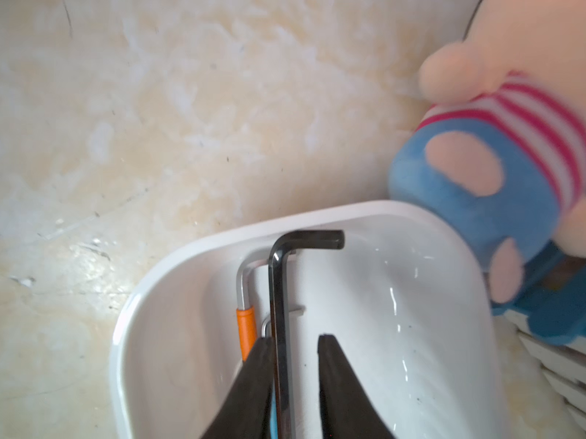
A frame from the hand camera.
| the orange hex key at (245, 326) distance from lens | 14.9 cm |
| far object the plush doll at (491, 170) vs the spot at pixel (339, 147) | The spot at pixel (339, 147) |
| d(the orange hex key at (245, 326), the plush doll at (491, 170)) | 14.5 cm |
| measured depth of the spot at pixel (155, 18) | 15.8 cm |
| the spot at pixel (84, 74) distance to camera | 15.3 cm |
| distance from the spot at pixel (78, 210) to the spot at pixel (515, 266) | 23.9 cm |
